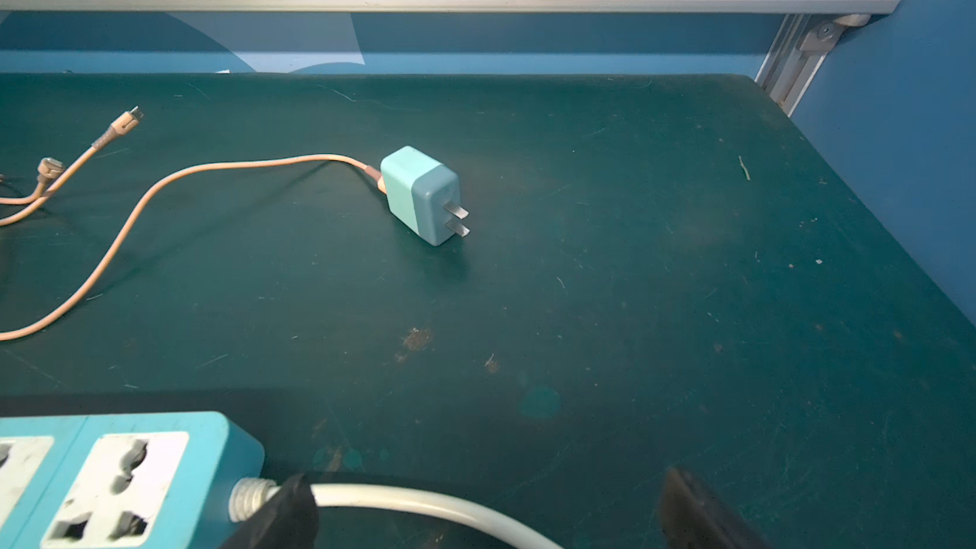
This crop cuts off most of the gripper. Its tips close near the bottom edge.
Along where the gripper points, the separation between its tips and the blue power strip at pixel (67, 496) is 26mm.
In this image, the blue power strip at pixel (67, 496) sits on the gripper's left.
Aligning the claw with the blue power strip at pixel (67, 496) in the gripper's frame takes 141mm to the left and 35mm down.
